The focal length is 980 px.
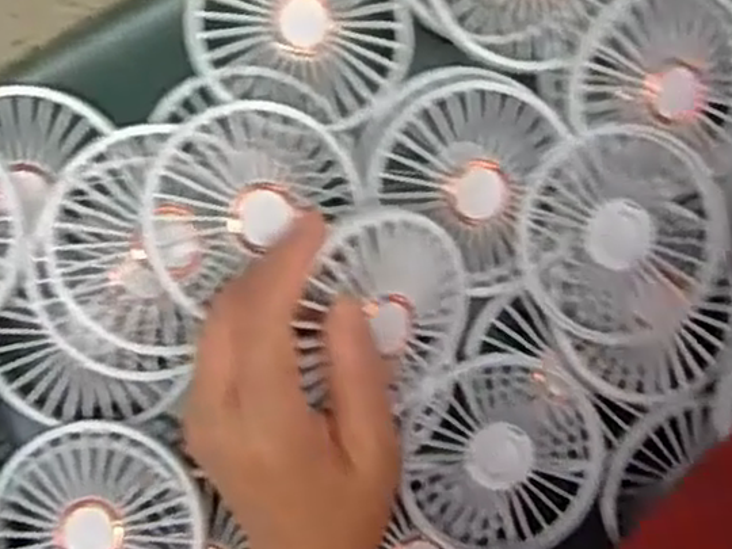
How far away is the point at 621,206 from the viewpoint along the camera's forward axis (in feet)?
1.323

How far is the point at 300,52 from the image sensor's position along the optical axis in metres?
0.404

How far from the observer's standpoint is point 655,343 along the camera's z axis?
414 millimetres

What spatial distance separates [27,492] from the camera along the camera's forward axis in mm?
403

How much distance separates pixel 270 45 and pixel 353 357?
13.8cm

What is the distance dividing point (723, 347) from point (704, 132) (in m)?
0.094

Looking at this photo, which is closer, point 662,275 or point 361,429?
point 361,429

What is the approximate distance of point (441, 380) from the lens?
414 mm

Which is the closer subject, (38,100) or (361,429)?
(361,429)

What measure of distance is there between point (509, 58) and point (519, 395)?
0.461 feet

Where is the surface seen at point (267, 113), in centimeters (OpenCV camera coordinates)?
(-3.8, -6.2, 38.6)

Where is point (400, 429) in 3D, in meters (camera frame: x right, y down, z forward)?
(0.015, 0.065, 0.407)

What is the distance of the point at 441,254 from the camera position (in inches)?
15.38

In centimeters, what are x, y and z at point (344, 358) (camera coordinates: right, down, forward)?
(-0.7, 3.0, 35.0)

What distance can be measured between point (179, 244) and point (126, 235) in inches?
1.14

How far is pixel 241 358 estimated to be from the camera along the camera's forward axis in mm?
336

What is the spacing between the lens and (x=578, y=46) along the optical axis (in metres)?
0.404

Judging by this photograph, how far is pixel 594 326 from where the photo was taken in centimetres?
40.7

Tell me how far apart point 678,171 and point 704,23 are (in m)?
0.062

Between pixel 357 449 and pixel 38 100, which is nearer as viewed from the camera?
pixel 357 449

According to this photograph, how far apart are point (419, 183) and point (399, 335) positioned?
6.6 centimetres
